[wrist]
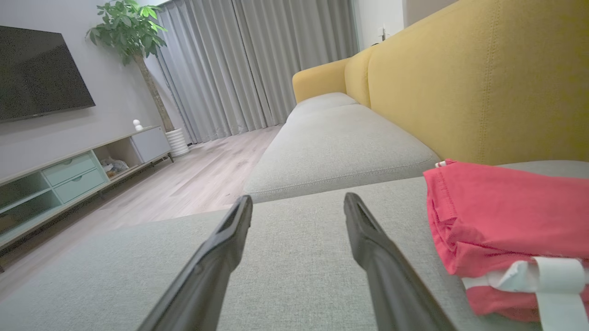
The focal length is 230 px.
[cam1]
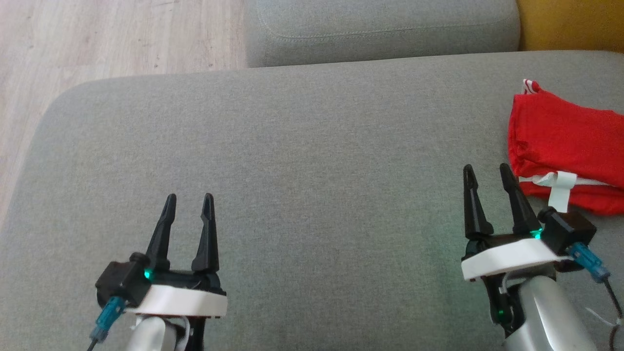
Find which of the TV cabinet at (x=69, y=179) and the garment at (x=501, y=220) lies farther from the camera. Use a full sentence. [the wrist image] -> For the TV cabinet at (x=69, y=179) versus the garment at (x=501, y=220), the deeper object is the TV cabinet.
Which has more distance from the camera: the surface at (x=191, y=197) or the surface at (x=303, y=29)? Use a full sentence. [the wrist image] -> Between the surface at (x=303, y=29) and the surface at (x=191, y=197), the more distant from the lens is the surface at (x=303, y=29).
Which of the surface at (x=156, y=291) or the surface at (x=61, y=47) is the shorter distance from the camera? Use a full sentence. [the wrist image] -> Of the surface at (x=156, y=291) and the surface at (x=61, y=47), nearest the camera position is the surface at (x=156, y=291).
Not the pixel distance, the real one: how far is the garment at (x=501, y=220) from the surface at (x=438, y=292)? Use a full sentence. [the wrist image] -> The distance from the garment at (x=501, y=220) to the surface at (x=438, y=292) is 0.08 m.
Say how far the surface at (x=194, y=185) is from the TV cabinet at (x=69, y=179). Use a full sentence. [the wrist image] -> Taking depth into account, the surface at (x=194, y=185) and the TV cabinet at (x=69, y=179) are 0.95 m apart.
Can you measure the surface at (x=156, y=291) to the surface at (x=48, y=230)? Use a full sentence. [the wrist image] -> The distance separating the surface at (x=156, y=291) and the surface at (x=48, y=230) is roughly 2.36 m.
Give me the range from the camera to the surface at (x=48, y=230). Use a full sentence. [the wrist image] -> The surface at (x=48, y=230) lies at roughly 1.75 m from the camera.
